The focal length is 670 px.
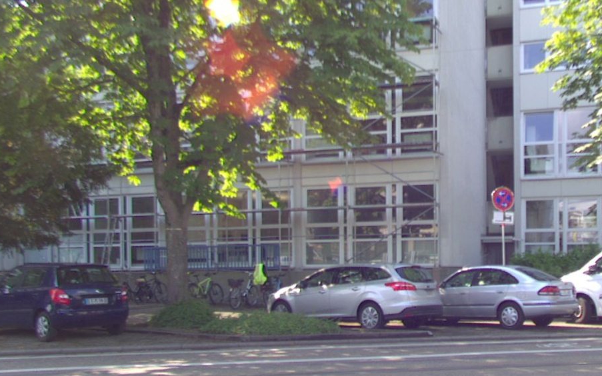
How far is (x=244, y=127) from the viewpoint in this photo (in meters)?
15.0

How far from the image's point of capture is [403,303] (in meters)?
13.2

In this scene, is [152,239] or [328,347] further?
[152,239]

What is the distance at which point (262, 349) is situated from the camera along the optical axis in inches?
464

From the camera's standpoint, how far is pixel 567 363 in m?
8.32

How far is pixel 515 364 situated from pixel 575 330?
197 inches

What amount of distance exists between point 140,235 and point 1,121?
13.3 metres

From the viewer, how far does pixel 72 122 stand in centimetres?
1717

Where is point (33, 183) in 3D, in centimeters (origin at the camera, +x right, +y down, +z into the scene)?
(-668, -4, 1834)

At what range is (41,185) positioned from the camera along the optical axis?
17.6 meters

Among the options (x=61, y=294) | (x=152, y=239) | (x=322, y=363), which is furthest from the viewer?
(x=152, y=239)

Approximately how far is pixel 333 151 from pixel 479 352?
1488 centimetres

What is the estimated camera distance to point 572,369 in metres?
7.80

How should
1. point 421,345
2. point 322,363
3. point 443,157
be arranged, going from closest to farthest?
point 322,363 → point 421,345 → point 443,157

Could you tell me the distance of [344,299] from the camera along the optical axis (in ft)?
46.6

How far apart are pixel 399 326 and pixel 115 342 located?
596 centimetres

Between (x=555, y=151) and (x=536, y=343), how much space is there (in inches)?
725

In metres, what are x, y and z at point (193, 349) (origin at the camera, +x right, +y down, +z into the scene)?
(-1.93, 2.86, 12.34)

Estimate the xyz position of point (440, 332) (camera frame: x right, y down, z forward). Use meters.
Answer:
(2.80, 2.81, 13.00)

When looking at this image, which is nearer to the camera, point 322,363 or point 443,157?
point 322,363

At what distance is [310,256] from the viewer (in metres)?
24.0

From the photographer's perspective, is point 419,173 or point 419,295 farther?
point 419,173

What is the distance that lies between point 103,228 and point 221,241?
19.4 ft
